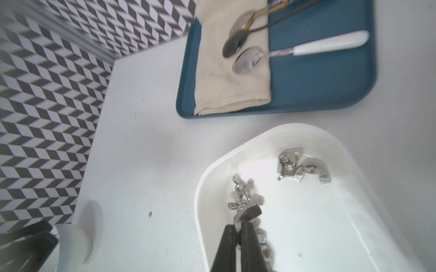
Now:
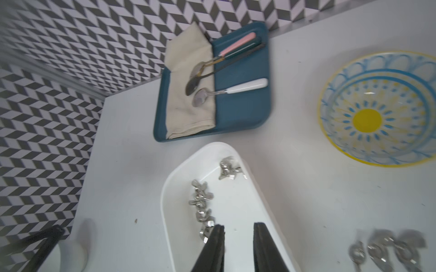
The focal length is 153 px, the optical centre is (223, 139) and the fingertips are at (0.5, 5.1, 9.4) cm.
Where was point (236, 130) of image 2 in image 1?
[304, 109]
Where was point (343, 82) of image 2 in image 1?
out of view
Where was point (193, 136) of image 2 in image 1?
[235, 113]
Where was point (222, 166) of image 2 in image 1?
[283, 160]
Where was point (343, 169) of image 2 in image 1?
out of view
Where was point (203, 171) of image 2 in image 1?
[249, 164]
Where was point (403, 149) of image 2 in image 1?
out of view
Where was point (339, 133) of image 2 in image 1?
out of view
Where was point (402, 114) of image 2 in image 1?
out of view
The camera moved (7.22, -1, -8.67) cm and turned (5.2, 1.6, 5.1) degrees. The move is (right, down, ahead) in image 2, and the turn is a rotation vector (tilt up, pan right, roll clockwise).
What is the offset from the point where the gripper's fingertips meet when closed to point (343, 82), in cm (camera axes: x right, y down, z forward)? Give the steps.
Same point in image 1: out of view, so can't triangulate
Depth ≈ 19.7 cm
Right of the camera ≈ 15.4 cm
Down from the camera ≈ -6.9 cm
Offset = (right, down, depth) - fingertips = (15.4, -6.9, 19.7) - (0.5, 5.1, 9.4) = (14.9, -12.0, 10.3) cm
Is that point where the fingertips would close? no
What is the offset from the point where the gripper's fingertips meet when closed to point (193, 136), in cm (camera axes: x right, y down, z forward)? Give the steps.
Same point in image 1: (235, 113)
Lens distortion: small
With the camera's turn undone = (235, 113) rotated by (-5.2, -1.6, -5.1) degrees = (229, 126)
Shift in x = 229 - 193 = 36 px
Pixels from centre = 229 - 223 = 6 px
Depth = (focal length * move right - pixels from centre * move ahead) / shift = (153 * 7.22 - 6 * (-8.67)) / 36 = (1104.66 - (-52.02)) / 36 = 1156.68 / 36 = 32.1 cm
Right of the camera = (x - centre x) * depth / focal length = (193 - 223) * 32.1 / 153 = -6.3 cm
Down from the camera = (y - centre y) * depth / focal length = (136 - 139) * 32.1 / 153 = -0.6 cm
Offset = (right, down, depth) - fingertips = (-6.3, -0.6, 32.1) - (0.5, 5.1, 9.4) = (-6.8, -5.7, 22.7) cm
Is that point where the fingertips would close? no
